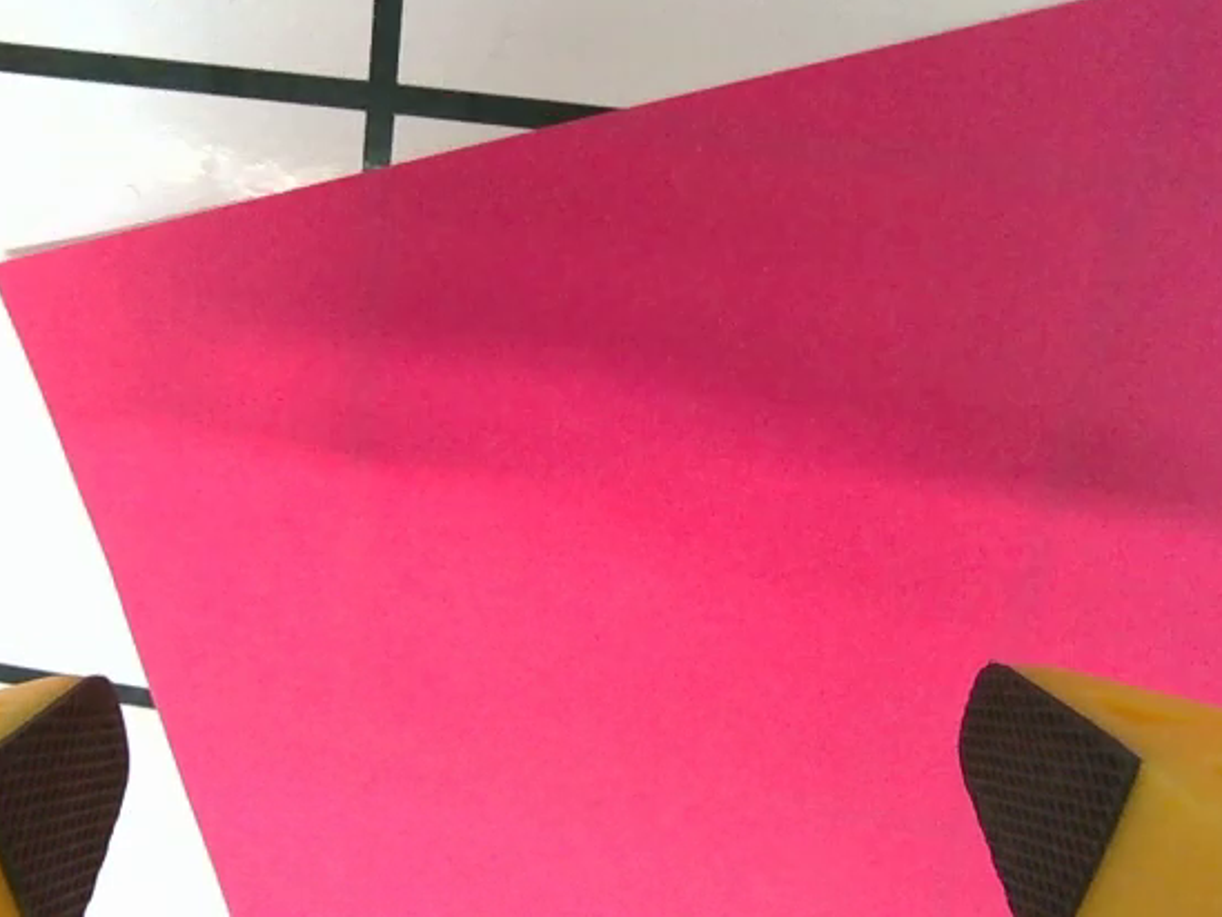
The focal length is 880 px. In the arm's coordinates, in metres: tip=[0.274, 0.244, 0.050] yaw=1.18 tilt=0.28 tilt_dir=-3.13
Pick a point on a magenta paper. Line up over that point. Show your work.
Magenta paper: at (702, 517)
Spot straight below the gripper: (569, 561)
Error right in the picture ≈ 0.020 m
Error up in the picture ≈ 0.007 m
Picture right, in the arm's axes = (cos(yaw), sin(yaw)) = (cos(1.18), sin(1.18)) = (0.381, 0.925)
Picture up, in the arm's axes = (-sin(yaw), cos(yaw)) = (-0.925, 0.381)
Move = error right × picture right + error up × picture up = 0.020 × (0.381, 0.925) + 0.007 × (-0.925, 0.381) = (0.001, 0.021) m
New position = tip + move = (0.274, 0.244) + (0.001, 0.021) = (0.275, 0.265) m
Distance to move = √(0.001² + 0.021²) = 0.021 m
Lined up to begin with (within 0.02 m)? 0.021 ≥ 0.02, so no
